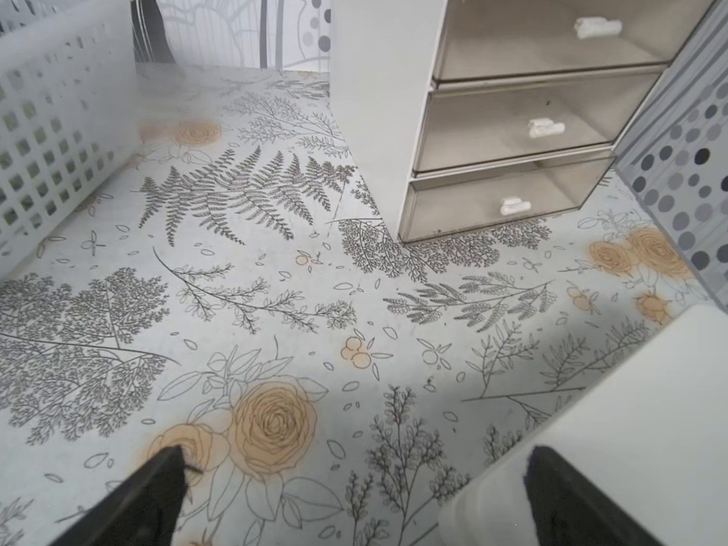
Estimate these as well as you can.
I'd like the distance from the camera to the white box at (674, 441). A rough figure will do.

The depth is 12 centimetres.

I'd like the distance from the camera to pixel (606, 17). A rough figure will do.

The depth is 17 centimetres.

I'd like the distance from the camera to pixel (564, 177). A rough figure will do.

The depth is 24 centimetres.

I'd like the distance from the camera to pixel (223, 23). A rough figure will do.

The depth is 36 centimetres.

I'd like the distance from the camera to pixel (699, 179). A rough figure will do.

The depth is 31 centimetres.

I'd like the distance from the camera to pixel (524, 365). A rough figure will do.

The depth is 19 centimetres.

